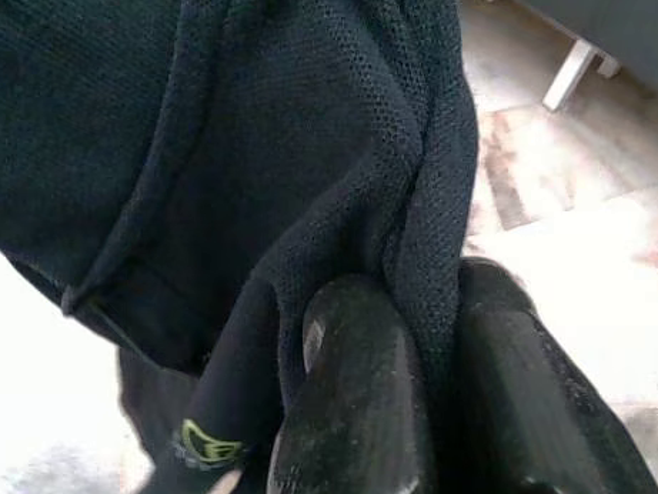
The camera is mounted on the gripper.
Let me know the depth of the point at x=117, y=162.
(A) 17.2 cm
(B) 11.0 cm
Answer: B
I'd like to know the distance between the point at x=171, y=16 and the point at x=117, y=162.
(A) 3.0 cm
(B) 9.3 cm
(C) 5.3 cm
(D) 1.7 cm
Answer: A
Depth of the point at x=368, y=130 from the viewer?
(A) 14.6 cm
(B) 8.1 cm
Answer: B
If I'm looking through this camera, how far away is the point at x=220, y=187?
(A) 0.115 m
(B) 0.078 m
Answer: A
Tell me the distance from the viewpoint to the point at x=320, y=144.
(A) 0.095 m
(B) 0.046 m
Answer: A
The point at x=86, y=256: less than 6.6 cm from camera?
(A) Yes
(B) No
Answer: B
